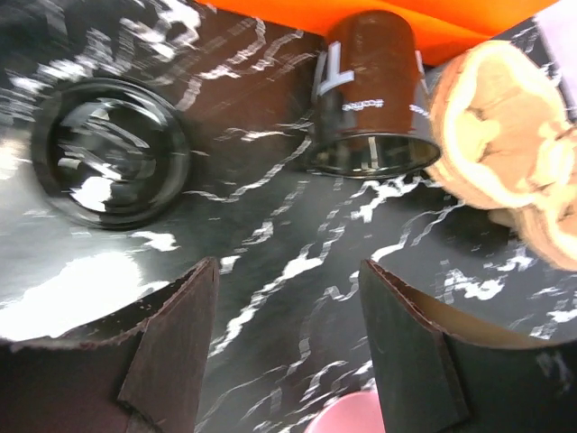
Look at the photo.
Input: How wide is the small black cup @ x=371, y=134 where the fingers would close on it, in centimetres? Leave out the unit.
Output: 6.9
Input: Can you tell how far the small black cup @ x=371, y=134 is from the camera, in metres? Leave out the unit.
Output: 0.195
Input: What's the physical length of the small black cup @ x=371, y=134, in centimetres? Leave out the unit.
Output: 11.5
